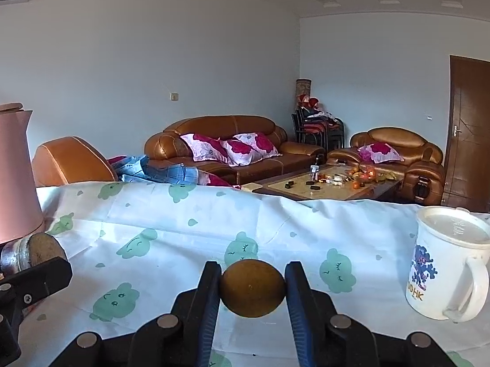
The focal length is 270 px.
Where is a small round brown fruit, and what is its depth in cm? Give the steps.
Pixel: (253, 289)
Edges: (229, 310), (273, 266)
Size in the image = sqrt((273 - 229)**2 + (310 - 266)**2) = 62 px
Real size ~ 2.6 cm
Distance from the camera = focal length * real size / size in the image = 270 * 2.6 / 62 = 11.3 cm
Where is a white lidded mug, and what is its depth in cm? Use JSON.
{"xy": [451, 266], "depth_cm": 19.1}
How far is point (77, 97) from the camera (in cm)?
200.1
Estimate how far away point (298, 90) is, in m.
4.420
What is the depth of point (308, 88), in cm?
436.3
